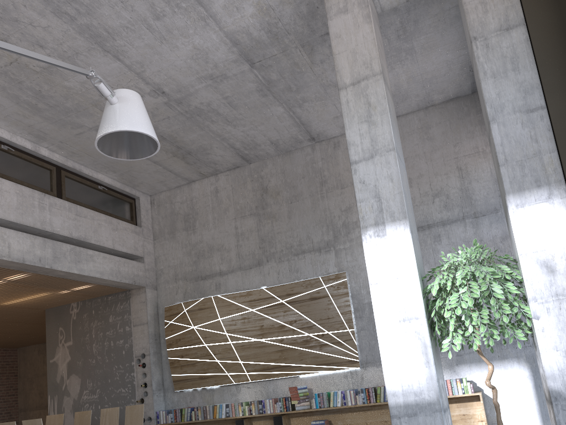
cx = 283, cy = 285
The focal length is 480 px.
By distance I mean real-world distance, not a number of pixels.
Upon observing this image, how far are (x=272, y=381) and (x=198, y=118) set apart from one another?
4239mm

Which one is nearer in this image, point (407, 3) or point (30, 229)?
point (407, 3)

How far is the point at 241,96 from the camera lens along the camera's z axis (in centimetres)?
662

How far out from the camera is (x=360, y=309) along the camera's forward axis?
7532mm

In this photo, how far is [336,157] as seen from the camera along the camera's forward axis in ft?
26.3

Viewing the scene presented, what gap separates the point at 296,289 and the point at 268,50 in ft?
11.9

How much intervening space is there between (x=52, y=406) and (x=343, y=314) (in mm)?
6009

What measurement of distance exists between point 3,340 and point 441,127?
12229 mm

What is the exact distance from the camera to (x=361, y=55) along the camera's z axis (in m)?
4.35

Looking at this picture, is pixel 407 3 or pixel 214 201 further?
pixel 214 201

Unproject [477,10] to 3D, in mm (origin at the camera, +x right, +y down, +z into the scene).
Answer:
(1594, -2252, 3977)

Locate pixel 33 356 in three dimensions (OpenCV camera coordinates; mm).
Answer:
(-7589, 2158, 14740)

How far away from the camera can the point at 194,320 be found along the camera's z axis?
834cm

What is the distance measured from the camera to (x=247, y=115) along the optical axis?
7.11m

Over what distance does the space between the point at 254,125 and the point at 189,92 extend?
4.30 ft

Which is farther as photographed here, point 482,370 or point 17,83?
point 482,370

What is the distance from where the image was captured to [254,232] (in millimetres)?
8466

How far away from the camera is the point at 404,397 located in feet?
12.5

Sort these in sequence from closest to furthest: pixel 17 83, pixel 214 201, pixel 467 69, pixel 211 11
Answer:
pixel 211 11
pixel 17 83
pixel 467 69
pixel 214 201

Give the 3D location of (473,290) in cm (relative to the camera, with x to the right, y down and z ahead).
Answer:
(142, 3, 361)

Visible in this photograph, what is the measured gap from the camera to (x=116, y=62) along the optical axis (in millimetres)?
5659

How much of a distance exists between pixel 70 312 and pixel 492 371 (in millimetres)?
8143

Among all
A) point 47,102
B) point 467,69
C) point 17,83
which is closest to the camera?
point 17,83
